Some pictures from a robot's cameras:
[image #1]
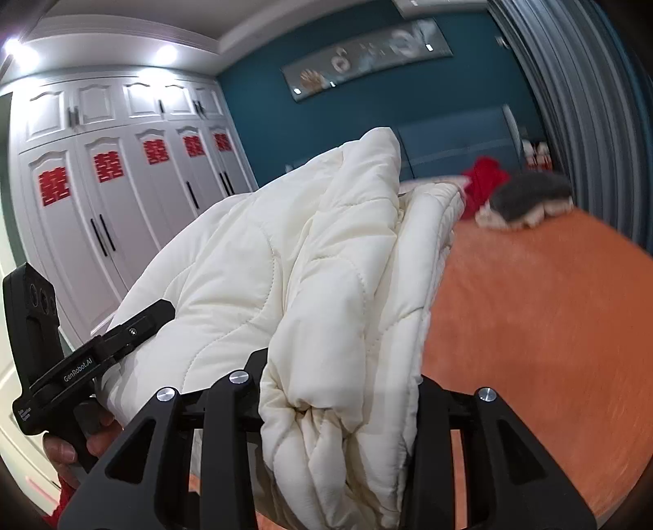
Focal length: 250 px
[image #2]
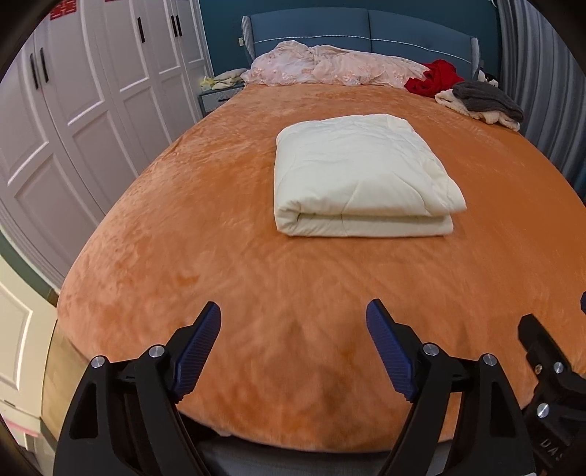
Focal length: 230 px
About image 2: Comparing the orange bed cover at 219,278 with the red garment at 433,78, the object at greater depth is the red garment.
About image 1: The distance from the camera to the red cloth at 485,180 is 1.18 meters.
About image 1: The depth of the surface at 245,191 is 2.14 meters.
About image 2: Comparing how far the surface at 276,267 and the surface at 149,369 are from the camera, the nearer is the surface at 149,369.
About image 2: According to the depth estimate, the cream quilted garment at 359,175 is 0.24 meters from the camera.
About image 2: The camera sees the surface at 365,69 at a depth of 0.98 meters.
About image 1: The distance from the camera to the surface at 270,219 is 0.16 meters.
